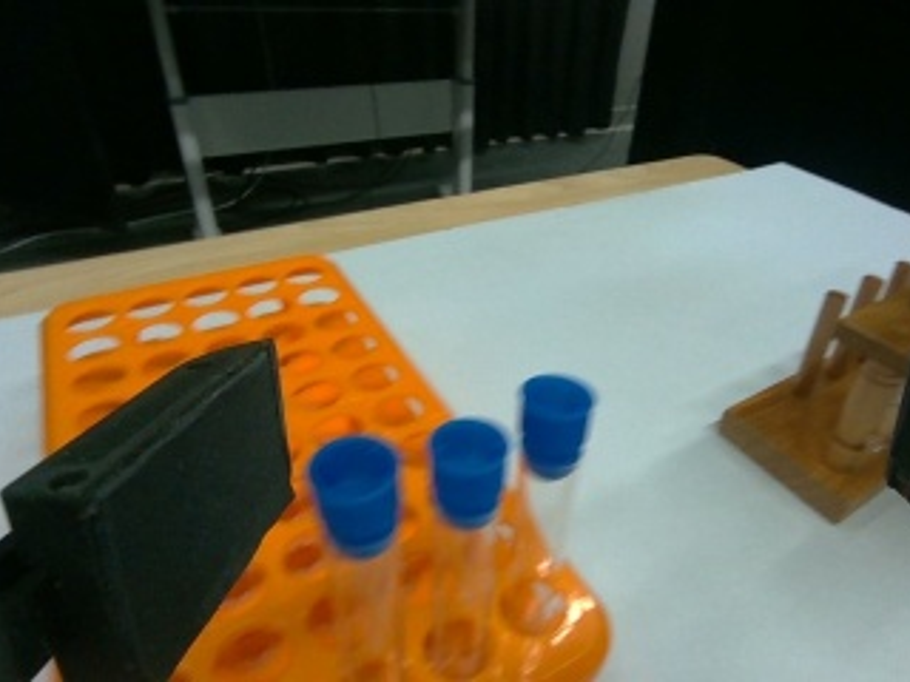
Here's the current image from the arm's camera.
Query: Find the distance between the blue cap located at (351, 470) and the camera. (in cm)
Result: It's roughly 11.1 cm from the lens.
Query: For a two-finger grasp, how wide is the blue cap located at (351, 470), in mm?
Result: I'd estimate 13 mm.
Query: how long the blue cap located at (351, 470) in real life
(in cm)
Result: Around 2.1 cm, longest side.
